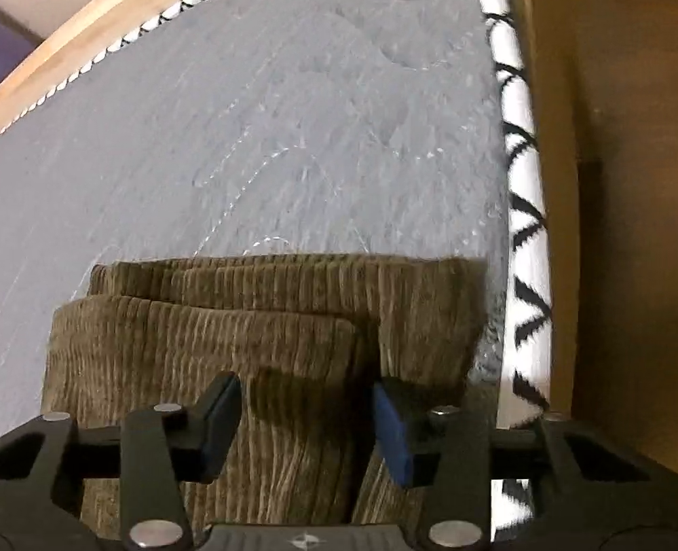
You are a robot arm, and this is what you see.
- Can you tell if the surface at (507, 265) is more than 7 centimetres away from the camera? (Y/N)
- Y
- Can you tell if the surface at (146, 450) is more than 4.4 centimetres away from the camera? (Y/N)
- Y
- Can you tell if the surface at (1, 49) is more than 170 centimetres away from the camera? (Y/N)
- N
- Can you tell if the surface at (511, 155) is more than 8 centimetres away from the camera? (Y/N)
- Y
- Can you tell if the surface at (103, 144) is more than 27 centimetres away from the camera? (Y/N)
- Y
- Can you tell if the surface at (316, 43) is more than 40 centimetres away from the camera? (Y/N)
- N
